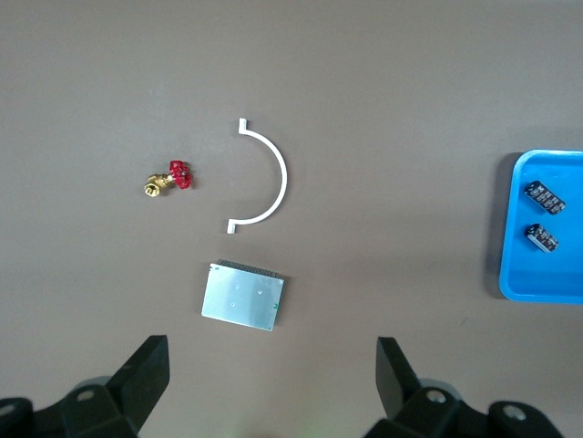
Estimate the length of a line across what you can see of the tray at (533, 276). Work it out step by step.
Physical span ≈ 26.3 cm
Edges: (541, 150), (541, 301)
Span in pixels = 301 - 150 = 151 px
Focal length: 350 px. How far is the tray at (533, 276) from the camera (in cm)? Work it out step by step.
Depth = focal length × physical span / span in pixels = 350 × 26.3 / 151 = 61.0 cm
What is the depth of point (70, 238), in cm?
64.8
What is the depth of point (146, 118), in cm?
61.5
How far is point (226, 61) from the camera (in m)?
0.599
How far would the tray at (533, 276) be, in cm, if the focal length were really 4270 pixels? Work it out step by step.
Depth = focal length × physical span / span in pixels = 4270 × 26.3 / 151 = 743.7 cm
